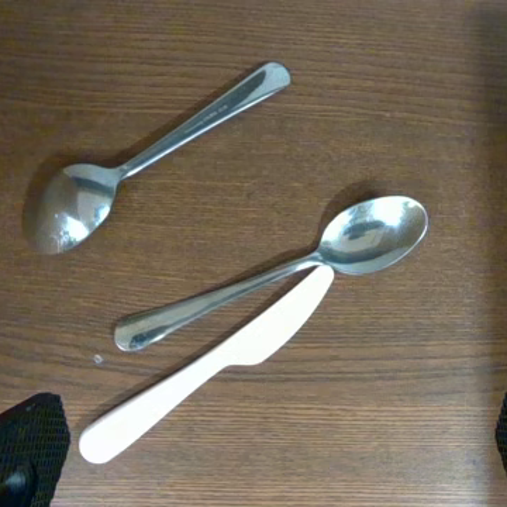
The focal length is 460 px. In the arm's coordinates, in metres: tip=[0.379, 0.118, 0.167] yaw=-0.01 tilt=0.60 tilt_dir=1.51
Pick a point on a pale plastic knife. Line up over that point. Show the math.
Pale plastic knife: at (113, 431)
Where the gripper would land: (274, 353)
Error right in the picture: about -0.093 m
Error up in the picture: about -0.045 m
Picture right, in the arm's axes = (cos(yaw), sin(yaw)) = (cos(-0.01), sin(-0.01)) = (1.000, -0.010)
Picture up, in the arm's axes = (-sin(yaw), cos(yaw)) = (0.010, 1.000)
Move = error right * picture right + error up * picture up = -0.093 * (1.000, -0.010) + (-0.045) * (0.010, 1.000) = (-0.093, -0.044) m
New position = tip + move = (0.379, 0.118) + (-0.093, -0.044) = (0.286, 0.074) m
Distance to move = sqrt((-0.093)^2 + (-0.044)^2) = 0.103 m
Lined up before the move (within 0.02 m)? 0.103 >= 0.02, so no
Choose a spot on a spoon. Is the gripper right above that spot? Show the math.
Spoon: at (373, 233)
Where the gripper would land: (274, 353)
Error right in the picture: about 0.059 m
Error up in the picture: about 0.072 m
Picture right, in the arm's axes = (cos(yaw), sin(yaw)) = (cos(-0.01), sin(-0.01)) = (1.000, -0.010)
Picture up, in the arm's axes = (-sin(yaw), cos(yaw)) = (0.010, 1.000)
Move = error right * picture right + error up * picture up = 0.059 * (1.000, -0.010) + 0.072 * (0.010, 1.000) = (0.060, 0.071) m
New position = tip + move = (0.379, 0.118) + (0.060, 0.071) = (0.439, 0.189) m
Distance to move = sqrt(0.060^2 + 0.071^2) = 0.093 m
Lined up (within 0.02 m)? 0.093 >= 0.02, so no
